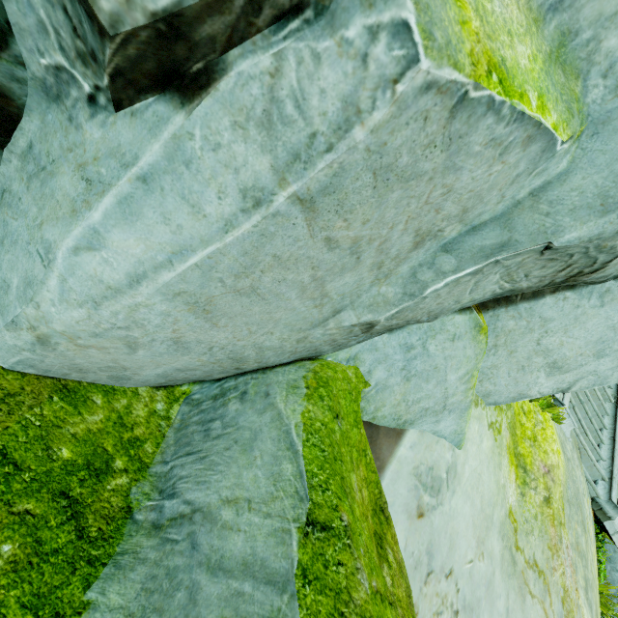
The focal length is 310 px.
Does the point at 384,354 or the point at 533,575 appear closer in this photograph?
the point at 384,354

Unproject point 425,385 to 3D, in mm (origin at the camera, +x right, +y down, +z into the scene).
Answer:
(777, 512, 2062)

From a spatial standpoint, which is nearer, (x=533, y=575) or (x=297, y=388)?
(x=297, y=388)

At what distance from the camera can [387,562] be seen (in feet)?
5.04

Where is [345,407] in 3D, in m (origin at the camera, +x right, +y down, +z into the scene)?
(0.20, 0.55, 1.73)

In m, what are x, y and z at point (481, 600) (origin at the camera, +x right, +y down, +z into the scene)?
(1.22, 2.07, 2.20)

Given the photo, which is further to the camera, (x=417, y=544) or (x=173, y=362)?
(x=417, y=544)

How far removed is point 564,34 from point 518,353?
83.2 inches

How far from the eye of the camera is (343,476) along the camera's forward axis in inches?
54.6

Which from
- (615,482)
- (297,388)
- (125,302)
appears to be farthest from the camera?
(615,482)

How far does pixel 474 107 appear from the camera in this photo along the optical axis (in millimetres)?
815

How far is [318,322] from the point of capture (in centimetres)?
144

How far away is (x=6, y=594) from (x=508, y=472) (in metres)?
3.49

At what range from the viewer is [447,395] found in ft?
6.92

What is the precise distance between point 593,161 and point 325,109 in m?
1.03

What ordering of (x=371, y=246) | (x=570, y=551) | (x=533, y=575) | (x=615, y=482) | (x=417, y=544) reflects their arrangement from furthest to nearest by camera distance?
1. (x=615, y=482)
2. (x=570, y=551)
3. (x=533, y=575)
4. (x=417, y=544)
5. (x=371, y=246)

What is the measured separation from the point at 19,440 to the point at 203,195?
1174 mm

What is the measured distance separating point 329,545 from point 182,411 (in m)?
1.06

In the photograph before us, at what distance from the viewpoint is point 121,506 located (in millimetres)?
1312

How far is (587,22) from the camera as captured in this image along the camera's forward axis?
3.30ft

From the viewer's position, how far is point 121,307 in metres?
1.02

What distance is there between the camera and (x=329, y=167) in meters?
0.83

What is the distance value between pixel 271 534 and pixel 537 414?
160 inches
